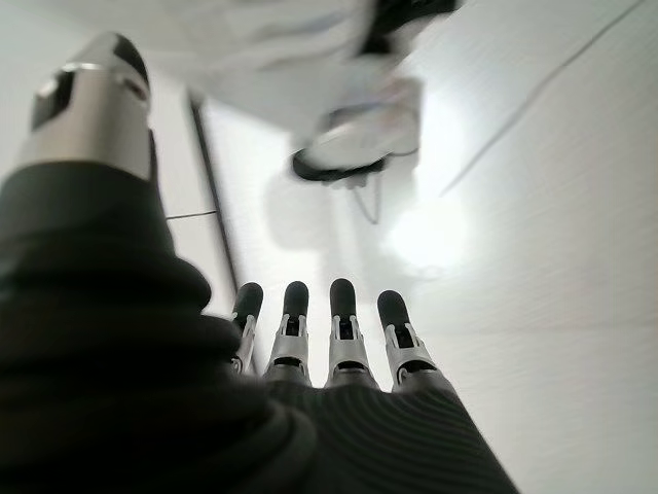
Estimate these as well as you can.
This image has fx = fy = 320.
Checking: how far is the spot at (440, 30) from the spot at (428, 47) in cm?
2.9
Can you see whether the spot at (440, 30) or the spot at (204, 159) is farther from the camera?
spot at (204, 159)
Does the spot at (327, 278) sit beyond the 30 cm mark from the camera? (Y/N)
Y
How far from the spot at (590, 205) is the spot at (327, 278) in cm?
44.1
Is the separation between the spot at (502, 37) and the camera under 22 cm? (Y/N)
N
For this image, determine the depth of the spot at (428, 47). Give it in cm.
54.0
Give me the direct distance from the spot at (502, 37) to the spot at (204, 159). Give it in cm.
53.1
